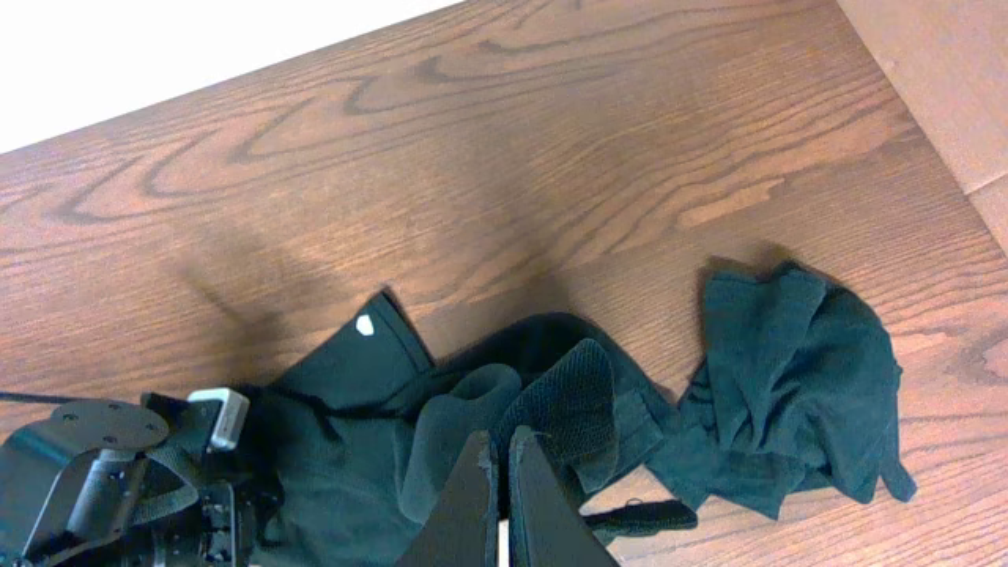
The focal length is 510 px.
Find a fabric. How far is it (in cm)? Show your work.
Location: (789, 432)
Opposite edges: (757, 281), (784, 499)
Apparent size = √((784 - 757)² + (499 - 281)²) = 220 px
True size ≈ 18.1 cm
Distance from the camera = focal length · true size / apparent size = 510 · 18.1 / 220 = 42.0 cm
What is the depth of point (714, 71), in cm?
54.9
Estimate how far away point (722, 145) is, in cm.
52.6
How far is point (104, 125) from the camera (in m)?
0.586
